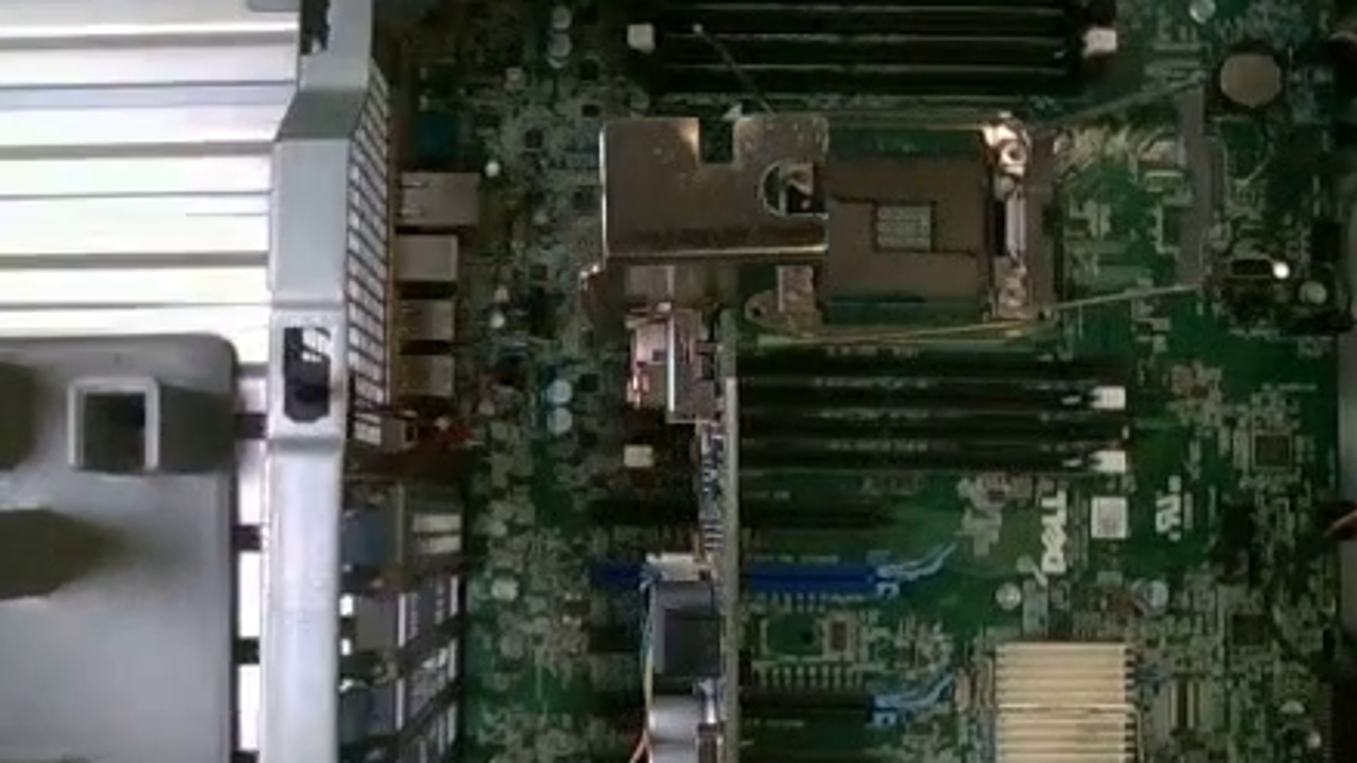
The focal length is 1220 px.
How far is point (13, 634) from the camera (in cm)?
42.4
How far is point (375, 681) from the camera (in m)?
0.28
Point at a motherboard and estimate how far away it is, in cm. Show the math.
Position in the image: (1046, 517)
Edge pixels: (468, 466), (1334, 408)
Size in the image = √((1334 − 468)² + (466 − 408)²) = 868 px
Actual size ≈ 28.5 cm
Depth = focal length × actual size ÷ size in the image = 1220 × 28.5 ÷ 868 = 40.1 cm
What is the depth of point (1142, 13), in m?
0.40
